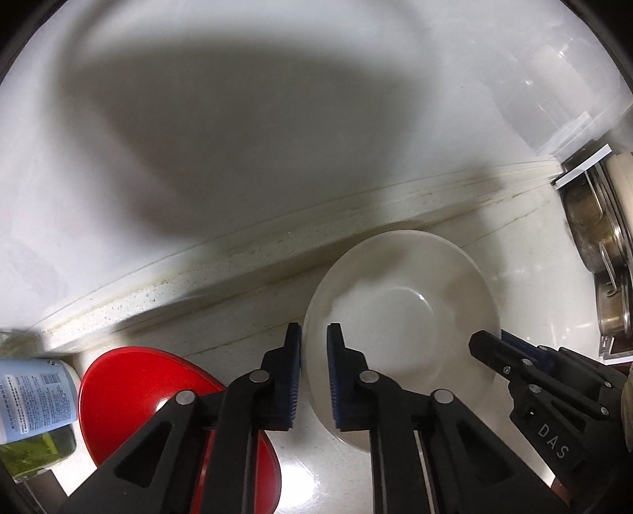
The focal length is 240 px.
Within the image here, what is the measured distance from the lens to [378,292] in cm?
15.8

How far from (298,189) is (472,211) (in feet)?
0.670

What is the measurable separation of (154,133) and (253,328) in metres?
0.136

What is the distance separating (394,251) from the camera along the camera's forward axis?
5.44 inches

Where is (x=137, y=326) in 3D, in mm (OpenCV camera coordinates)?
(-120, 39, 131)

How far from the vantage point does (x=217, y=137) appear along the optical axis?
0.052 meters

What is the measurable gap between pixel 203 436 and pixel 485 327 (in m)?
0.167

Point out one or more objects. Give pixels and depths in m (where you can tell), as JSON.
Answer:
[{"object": "white bowl", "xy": [400, 312], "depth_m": 0.159}, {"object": "red bowl", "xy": [158, 399], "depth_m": 0.112}, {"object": "blue label", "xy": [31, 395]}]

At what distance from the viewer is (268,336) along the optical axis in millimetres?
157

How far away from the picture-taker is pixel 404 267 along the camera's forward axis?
0.150 m

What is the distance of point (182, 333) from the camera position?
0.488ft

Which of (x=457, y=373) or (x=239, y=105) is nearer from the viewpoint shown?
(x=239, y=105)

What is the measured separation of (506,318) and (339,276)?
0.190 metres

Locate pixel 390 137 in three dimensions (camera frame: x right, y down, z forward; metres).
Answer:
(0.029, -0.050, 0.079)

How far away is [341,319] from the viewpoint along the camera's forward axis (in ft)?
0.499

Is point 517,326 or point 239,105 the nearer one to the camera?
point 239,105

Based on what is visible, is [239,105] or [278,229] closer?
[239,105]

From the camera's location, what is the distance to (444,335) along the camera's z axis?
0.153 meters
